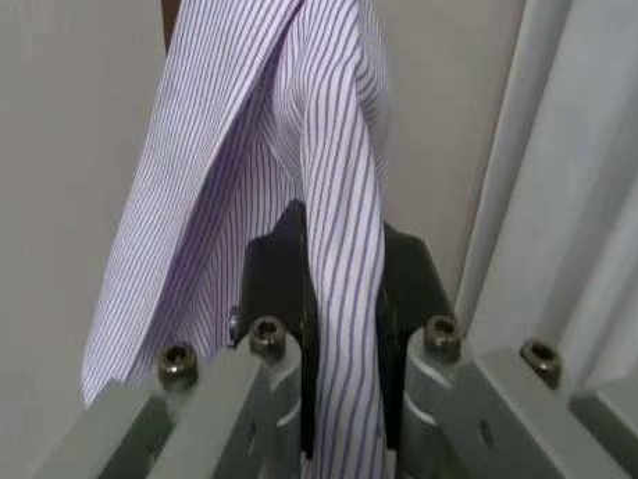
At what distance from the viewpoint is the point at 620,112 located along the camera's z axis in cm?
47.9

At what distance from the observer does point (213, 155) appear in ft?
0.500

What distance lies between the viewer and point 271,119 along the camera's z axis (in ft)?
0.489

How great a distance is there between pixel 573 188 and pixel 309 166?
0.502 meters

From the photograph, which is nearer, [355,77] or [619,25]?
[355,77]

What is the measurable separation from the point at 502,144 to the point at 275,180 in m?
0.518

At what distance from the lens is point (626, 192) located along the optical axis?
0.492 metres

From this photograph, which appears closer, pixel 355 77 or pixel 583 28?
pixel 355 77

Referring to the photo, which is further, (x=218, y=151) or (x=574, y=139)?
(x=574, y=139)

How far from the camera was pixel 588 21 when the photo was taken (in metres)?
0.483

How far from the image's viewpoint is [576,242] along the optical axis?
1.784 feet

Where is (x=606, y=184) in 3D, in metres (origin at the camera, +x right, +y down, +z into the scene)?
(0.305, -0.044, 0.504)

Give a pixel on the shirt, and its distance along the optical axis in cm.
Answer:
(274,107), 14.4 cm

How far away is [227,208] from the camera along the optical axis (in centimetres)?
16.1

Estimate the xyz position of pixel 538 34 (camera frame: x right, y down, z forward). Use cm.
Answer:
(25.1, -17.7, 53.7)

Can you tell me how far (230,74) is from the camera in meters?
0.150

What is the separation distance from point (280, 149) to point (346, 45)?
35 mm

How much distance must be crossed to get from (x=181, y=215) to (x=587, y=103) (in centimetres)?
48.7
